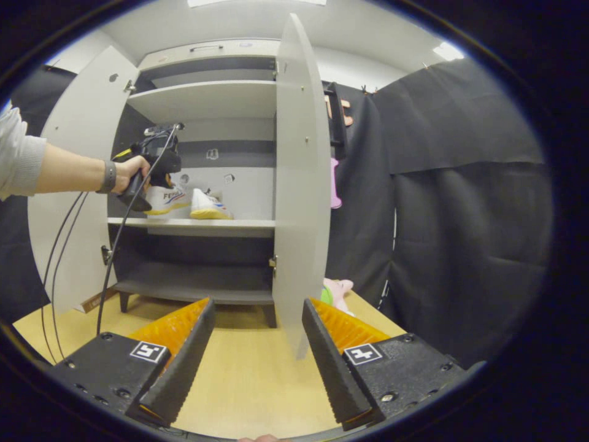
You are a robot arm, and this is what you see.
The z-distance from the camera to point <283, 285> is 336 mm.
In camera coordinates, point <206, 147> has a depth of 635 mm.
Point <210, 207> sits 420 mm from the camera.
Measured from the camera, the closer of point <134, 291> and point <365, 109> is point <134, 291>.
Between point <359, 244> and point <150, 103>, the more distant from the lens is point <359, 244>.
